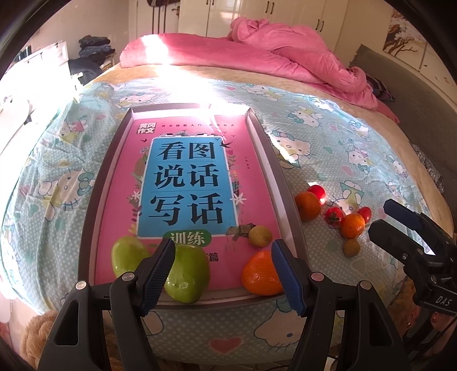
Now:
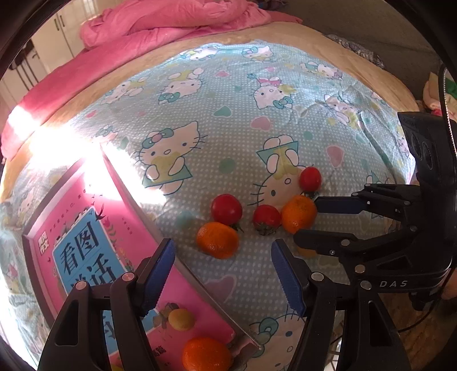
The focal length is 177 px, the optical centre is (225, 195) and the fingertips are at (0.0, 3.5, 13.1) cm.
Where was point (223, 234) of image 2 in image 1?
[317, 202]
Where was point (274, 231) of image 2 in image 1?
[334, 228]
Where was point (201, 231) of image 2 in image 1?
[303, 192]
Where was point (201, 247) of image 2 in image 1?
[300, 200]
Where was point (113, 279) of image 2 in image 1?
[214, 184]
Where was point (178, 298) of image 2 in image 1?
[262, 224]
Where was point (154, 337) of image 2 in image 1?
[218, 242]
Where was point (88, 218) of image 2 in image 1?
[213, 140]
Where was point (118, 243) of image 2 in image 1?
[234, 167]
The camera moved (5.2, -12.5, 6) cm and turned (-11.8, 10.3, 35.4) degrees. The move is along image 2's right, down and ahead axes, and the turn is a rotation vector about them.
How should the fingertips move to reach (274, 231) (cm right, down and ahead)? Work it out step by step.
Match in image 1: (334, 228)
Lens distortion: too large to triangulate
Depth ~ 17.1 cm
Right of the camera ~ 5.0 cm
Down from the camera ~ 3.6 cm
Offset = (right, down, depth) - fingertips = (5.0, 3.6, 17.1) - (0.0, 3.5, 13.1) = (5.0, 0.1, 4.0) cm
Between the fingers? no
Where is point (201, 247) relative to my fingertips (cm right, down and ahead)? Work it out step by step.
Match in image 1: (300, 200)
Lens distortion: small
Without the rotation = (300, 200) rotated by (11.8, -10.3, -35.4) degrees = (247, 131)
Parallax in y = 131 - 247 = -116 px
Pixels from centre = 131 - 195 = -64 px
Depth = (focal length * move down - pixels from centre * move ahead) / parallax = (177 * (-12.5) - (-64) * 6) / (-116) = (-2212.5 - (-384)) / (-116) = -1828.5 / (-116) = 15.8 cm
Right of the camera ~ -2.2 cm
Down from the camera ~ 4.8 cm
Offset = (right, down, depth) - fingertips = (-2.2, 4.8, 15.8) - (0.0, 3.5, 13.1) = (-2.2, 1.3, 2.7) cm
Between the fingers? no
